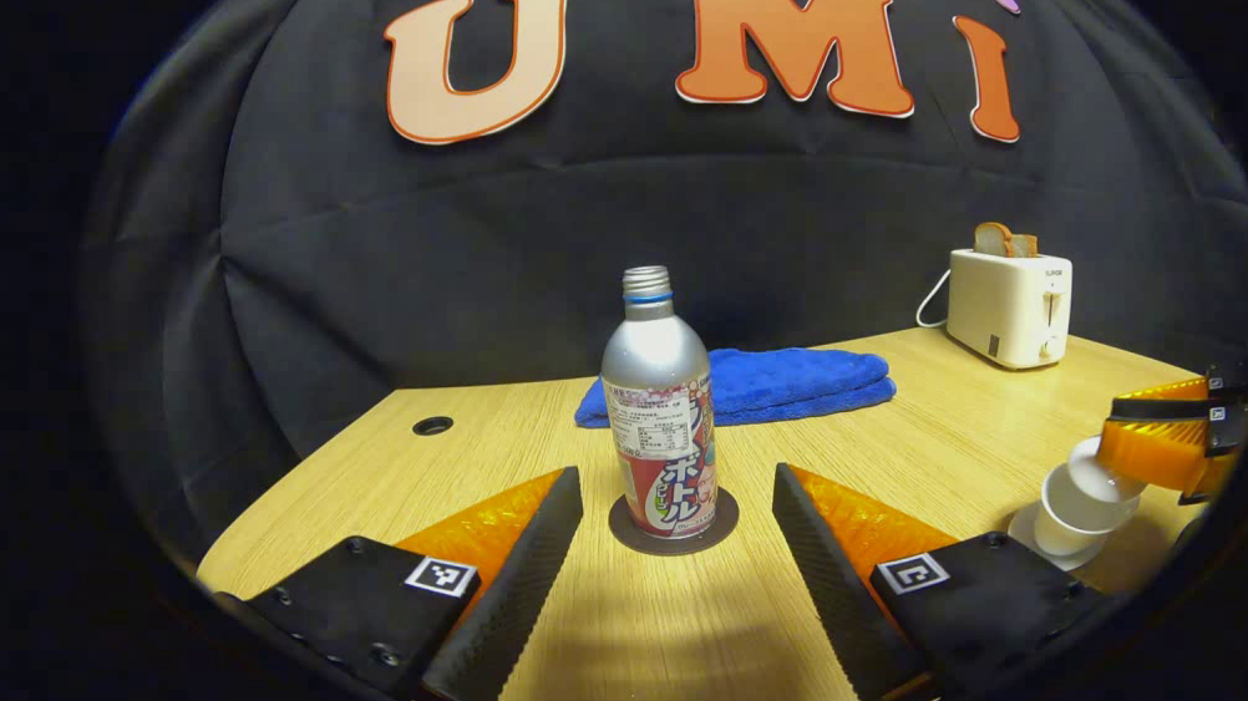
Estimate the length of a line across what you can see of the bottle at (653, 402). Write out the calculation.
Real span ≈ 5.7 cm
Edge pixels: (605, 406), (711, 399)
Span in the image = sqrt((711 - 605)^2 + (406 - 399)^2) = 106 px
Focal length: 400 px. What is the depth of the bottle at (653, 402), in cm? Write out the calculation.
Distance = focal length * real span / span in the image = 400 * 5.7 / 106 = 21.5 cm
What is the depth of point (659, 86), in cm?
42.9
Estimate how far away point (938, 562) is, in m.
0.058
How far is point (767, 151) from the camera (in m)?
0.473
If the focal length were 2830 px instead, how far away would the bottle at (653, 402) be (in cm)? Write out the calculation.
Distance = focal length * real span / span in the image = 2830 * 5.7 / 106 = 152.2 cm
